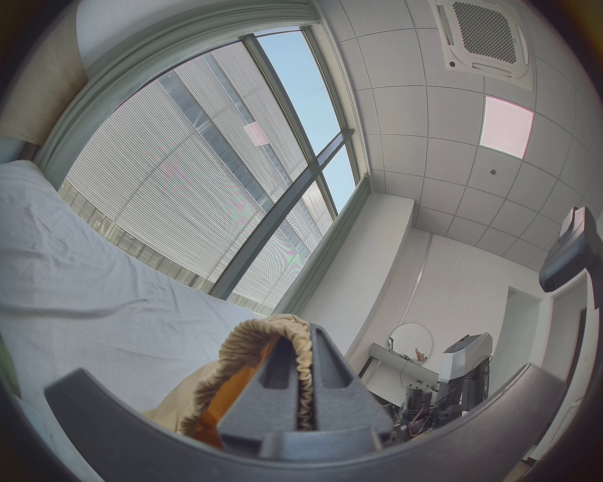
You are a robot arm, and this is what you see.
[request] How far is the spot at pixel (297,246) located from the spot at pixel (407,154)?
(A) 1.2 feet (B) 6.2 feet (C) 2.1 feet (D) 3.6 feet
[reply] (B)
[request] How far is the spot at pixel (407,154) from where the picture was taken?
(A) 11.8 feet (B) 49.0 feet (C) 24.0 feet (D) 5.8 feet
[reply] (D)
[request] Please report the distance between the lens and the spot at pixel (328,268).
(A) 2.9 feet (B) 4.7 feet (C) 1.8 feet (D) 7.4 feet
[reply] (D)
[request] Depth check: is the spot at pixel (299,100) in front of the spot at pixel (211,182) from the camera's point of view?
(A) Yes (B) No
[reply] (B)
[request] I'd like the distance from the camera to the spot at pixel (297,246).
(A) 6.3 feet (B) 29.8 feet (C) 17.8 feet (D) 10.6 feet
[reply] (A)
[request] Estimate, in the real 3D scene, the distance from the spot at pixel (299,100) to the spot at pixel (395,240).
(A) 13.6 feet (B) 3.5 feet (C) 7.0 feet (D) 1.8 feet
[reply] (C)
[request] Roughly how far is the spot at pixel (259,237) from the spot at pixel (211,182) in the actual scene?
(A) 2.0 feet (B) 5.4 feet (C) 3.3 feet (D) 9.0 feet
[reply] (A)
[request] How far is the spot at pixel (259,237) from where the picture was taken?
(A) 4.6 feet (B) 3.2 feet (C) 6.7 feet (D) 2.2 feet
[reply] (A)
